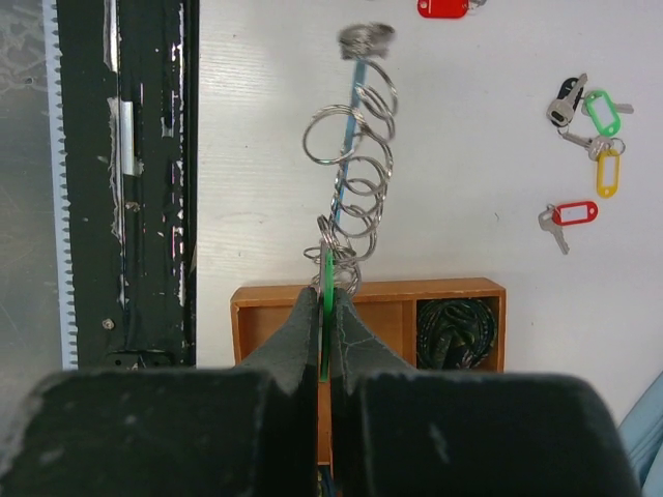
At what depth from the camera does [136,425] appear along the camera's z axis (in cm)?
3.2

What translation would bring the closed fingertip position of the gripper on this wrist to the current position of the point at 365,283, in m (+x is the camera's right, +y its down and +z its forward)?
(0.037, 0.018, 0.270)

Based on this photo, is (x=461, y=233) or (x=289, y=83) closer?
(x=289, y=83)

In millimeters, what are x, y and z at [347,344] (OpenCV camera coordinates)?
(4, 22, 92)

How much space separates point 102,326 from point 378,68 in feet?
1.238

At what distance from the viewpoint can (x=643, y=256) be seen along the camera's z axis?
1.405 ft

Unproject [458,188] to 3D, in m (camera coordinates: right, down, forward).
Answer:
(0.129, -0.062, 0.410)

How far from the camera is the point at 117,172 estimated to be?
15.47 inches

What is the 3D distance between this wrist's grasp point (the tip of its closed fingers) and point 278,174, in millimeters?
274

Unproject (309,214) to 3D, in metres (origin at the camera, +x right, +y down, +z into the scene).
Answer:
(-0.022, -0.035, 0.410)

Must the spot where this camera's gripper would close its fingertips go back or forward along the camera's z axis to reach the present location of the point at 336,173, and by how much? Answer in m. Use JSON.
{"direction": "forward", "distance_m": 0.254}

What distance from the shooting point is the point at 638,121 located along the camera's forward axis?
15.97 inches

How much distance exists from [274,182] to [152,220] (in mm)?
127

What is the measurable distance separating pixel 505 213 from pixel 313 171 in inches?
7.95

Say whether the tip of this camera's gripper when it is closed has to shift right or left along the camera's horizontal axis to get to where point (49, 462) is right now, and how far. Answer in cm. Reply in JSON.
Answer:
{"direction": "left", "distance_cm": 1.9}

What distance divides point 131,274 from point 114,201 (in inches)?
2.97

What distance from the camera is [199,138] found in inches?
15.54

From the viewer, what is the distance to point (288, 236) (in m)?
0.413

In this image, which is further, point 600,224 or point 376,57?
point 600,224

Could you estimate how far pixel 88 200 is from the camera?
0.397m

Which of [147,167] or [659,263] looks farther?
[659,263]

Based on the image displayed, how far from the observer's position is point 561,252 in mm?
425

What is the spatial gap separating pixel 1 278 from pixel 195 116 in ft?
0.845

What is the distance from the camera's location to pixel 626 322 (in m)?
0.440

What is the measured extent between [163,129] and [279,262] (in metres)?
0.172
